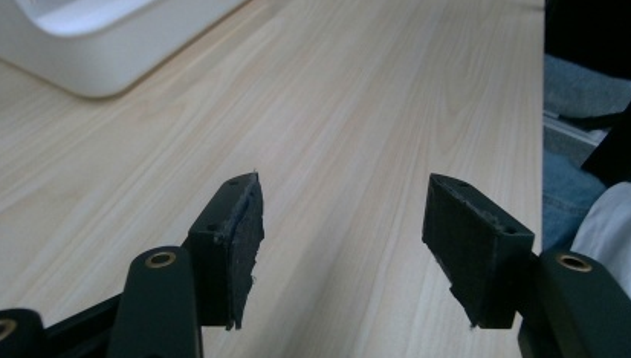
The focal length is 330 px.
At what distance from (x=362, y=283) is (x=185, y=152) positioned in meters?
0.126

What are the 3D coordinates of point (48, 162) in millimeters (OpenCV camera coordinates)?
(-146, -9, 180)

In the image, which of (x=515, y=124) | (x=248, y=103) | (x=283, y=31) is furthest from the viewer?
(x=283, y=31)

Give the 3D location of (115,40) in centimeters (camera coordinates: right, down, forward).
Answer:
(-11.2, -7.7, 18.3)

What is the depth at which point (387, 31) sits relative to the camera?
306mm

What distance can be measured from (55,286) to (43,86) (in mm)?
137

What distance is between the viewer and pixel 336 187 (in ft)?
0.650

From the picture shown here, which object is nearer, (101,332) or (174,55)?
(101,332)

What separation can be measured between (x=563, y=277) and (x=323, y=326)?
0.112 m

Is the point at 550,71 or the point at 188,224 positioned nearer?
the point at 188,224

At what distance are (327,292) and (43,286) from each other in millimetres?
128

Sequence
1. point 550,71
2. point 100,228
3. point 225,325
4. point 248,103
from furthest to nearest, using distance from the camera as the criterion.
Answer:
1. point 550,71
2. point 248,103
3. point 100,228
4. point 225,325

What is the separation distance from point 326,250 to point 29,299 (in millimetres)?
134

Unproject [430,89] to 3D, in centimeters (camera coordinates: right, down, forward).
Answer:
(9.2, -7.2, 26.5)

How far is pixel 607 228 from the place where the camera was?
1.017 ft

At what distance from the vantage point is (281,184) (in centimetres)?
19.4

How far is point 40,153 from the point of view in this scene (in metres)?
0.182

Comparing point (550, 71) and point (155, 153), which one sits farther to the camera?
point (550, 71)

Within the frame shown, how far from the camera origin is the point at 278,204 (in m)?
0.186

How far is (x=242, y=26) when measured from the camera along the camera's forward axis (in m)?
0.278

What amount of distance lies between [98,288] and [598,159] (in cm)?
59.3

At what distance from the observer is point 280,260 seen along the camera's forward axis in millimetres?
168

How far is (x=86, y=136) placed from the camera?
193 millimetres
